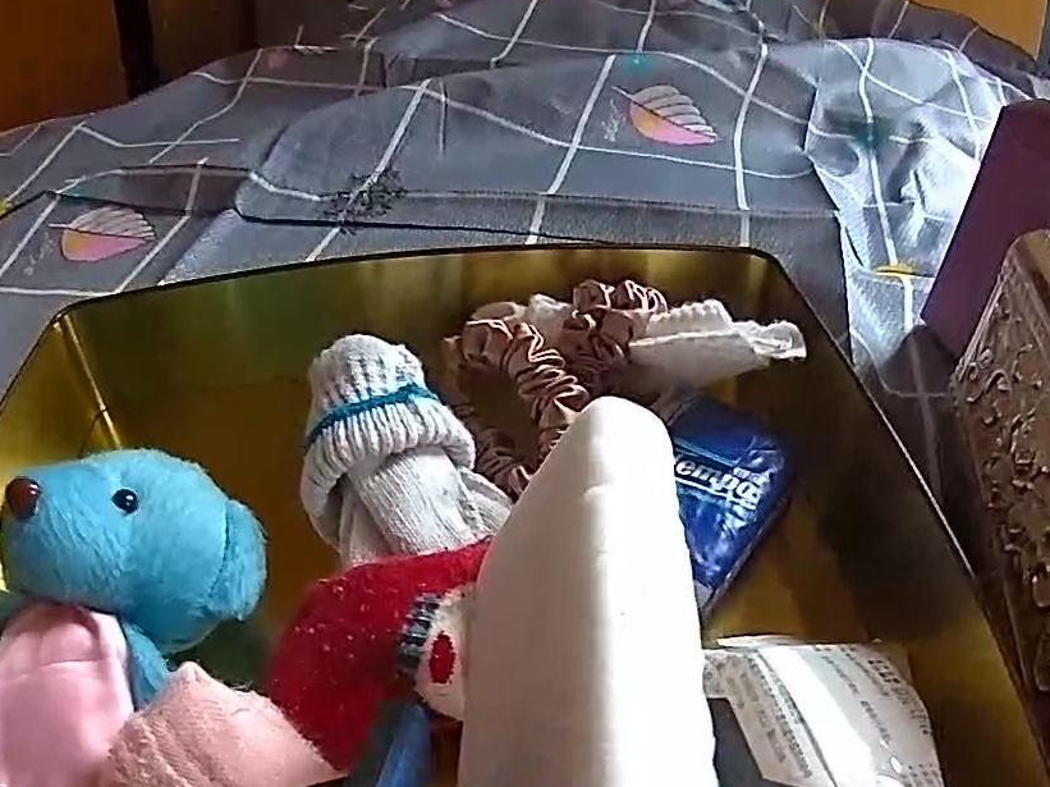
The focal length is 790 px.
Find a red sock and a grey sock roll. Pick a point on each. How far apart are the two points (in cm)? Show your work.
Red sock: at (367, 653), depth ≈ 16.3 cm
Grey sock roll: at (380, 448), depth ≈ 21.9 cm
Offset across the image ≈ 4.9 cm
Depth offset = 21.9 − 16.3 = 5.6 cm
Straight-line distance = √(offset across the image² + depth offset²) = √(4.9² + 5.6²) = 7.4 cm
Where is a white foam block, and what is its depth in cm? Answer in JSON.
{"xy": [585, 704], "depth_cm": 9.9}
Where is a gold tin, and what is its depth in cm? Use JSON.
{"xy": [60, 410], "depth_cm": 25.8}
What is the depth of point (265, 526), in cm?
25.4
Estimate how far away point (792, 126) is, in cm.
51.6
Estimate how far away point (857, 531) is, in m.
0.24
